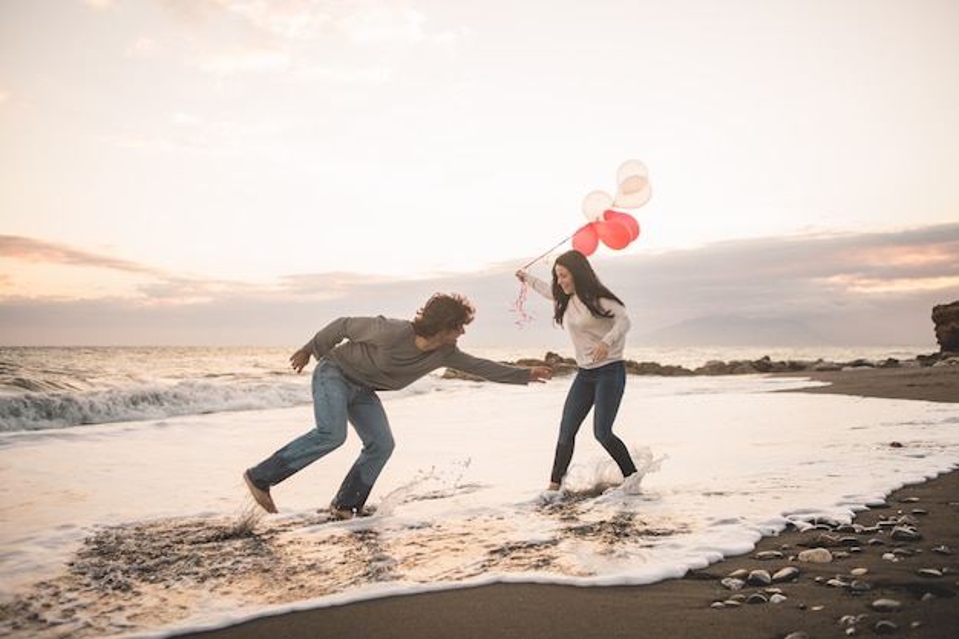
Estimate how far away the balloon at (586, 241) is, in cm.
702.3
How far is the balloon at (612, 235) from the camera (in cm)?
687.1
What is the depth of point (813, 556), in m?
3.778
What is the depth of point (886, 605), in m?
3.010
